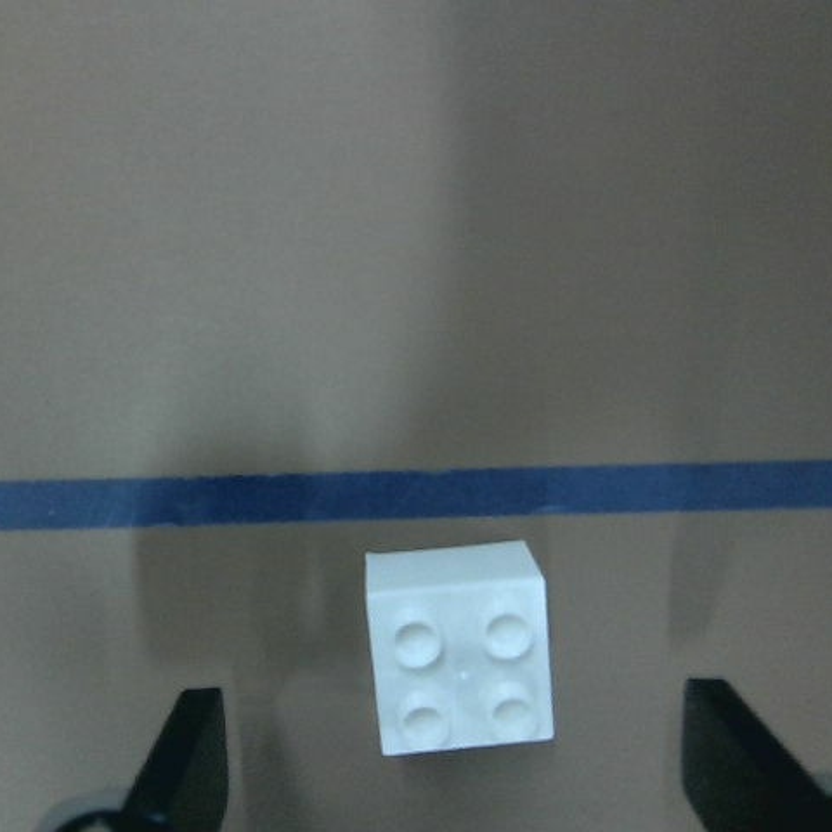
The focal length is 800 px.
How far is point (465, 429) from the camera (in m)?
0.16
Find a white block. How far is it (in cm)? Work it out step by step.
Location: (456, 616)
Endpoints: (452, 548), (468, 745)
Size in the image = √((468 − 452)² + (745 − 548)²) = 198 px
Actual size ≈ 3.6 cm
Depth = focal length × actual size / size in the image = 800 × 3.6 / 198 = 14.5 cm
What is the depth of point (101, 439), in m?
0.16
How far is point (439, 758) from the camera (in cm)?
17.0
